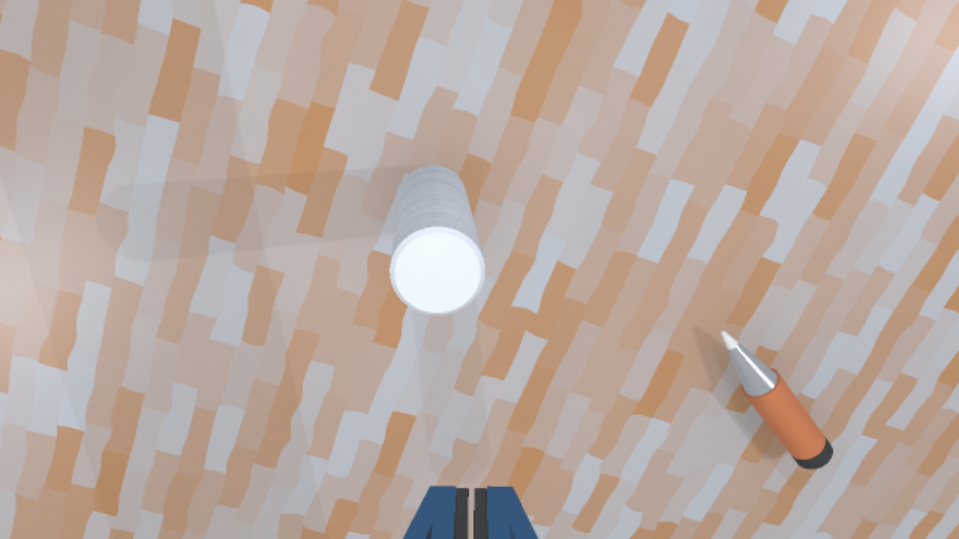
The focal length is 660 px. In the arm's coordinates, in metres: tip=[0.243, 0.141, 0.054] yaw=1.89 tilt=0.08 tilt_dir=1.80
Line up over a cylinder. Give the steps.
Cylinder: at (435, 244)
Where the gripper would land: (448, 282)
Error right in the image ≈ -0.004 m
Error up in the image ≈ 0.012 m
Image right, in the arm's axes = (cos(yaw), sin(yaw)) = (cos(1.89), sin(1.89)) = (-0.314, 0.949)
Image up, in the arm's axes = (-sin(yaw), cos(yaw)) = (-0.949, -0.314)
Move = error right × image right + error up × image up = -0.004 × (-0.314, 0.949) + 0.012 × (-0.949, -0.314) = (-0.010, -0.008) m
Target = tip + move = (0.243, 0.141) + (-0.010, -0.008) = (0.233, 0.133) m
Distance to move = √((-0.010)² + (-0.008)²) = 0.013 m
Lined up before the move (within 0.02 m)? 0.013 < 0.02, so yes
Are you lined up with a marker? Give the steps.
Marker: at (779, 407)
Where the gripper would land: (448, 282)
Error right in the image ≈ 0.154 m
Error up in the image ≈ -0.092 m
Image right, in the arm's axes = (cos(yaw), sin(yaw)) = (cos(1.89), sin(1.89)) = (-0.314, 0.949)
Image up, in the arm's axes = (-sin(yaw), cos(yaw)) = (-0.949, -0.314)
Move = error right × image right + error up × image up = 0.154 × (-0.314, 0.949) + (-0.092) × (-0.949, -0.314) = (0.039, 0.175) m
Target = tip + move = (0.243, 0.141) + (0.039, 0.175) = (0.282, 0.316) m
Distance to move = √(0.039² + 0.175²) = 0.179 m
Lined up (within 0.02 m)? 0.179 ≥ 0.02, so no
